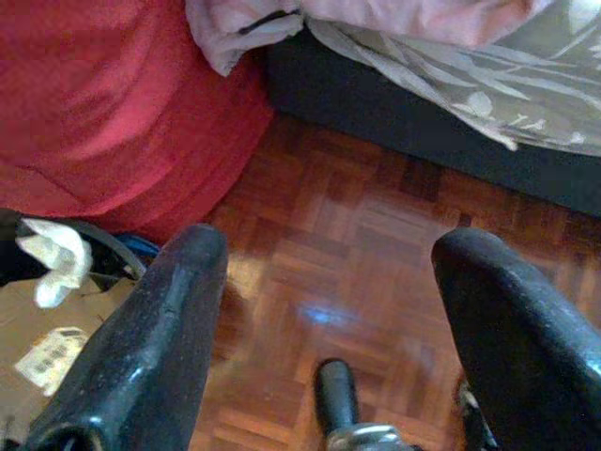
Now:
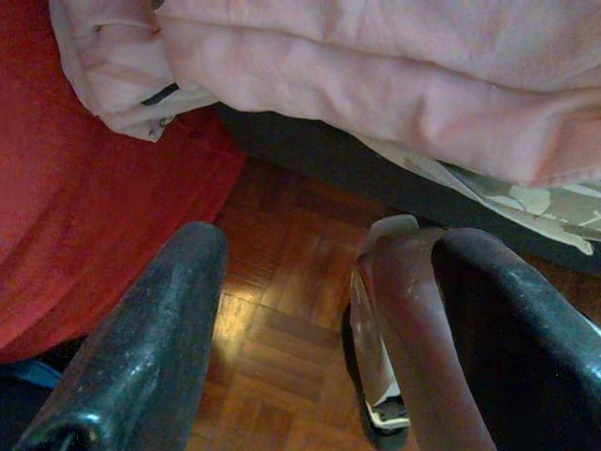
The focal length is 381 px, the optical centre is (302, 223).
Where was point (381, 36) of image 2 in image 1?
out of view
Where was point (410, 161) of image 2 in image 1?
[405, 74]
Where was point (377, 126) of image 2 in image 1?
[393, 27]
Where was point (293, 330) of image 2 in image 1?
[312, 245]
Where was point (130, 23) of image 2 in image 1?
out of view
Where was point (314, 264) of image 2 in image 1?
[327, 195]
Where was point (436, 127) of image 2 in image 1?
[422, 23]
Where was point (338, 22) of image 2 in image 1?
out of view
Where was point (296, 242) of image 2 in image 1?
[313, 179]
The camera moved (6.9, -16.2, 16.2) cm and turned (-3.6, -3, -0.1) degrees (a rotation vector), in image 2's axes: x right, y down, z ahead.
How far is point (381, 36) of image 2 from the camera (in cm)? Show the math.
In image 1: out of view, so can't triangulate
Estimated depth ≈ 15.0 cm
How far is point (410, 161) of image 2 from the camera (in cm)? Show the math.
In image 1: (405, 74)
Lens distortion: small
With the camera's turn undone = (405, 74) rotated by (3.6, 3, 0.1) degrees = (430, 43)
Disparity in y = 43 - 161 = -118 px
Pixels from centre = 43 - 223 = -180 px
Depth = (focal length × move down - pixels from centre × move ahead) / disparity = (381 × (-16.2) - (-180) × 16.2) / (-118) = (-6172.2 - (-2916)) / (-118) = -3256.2 / (-118) = 27.6 cm
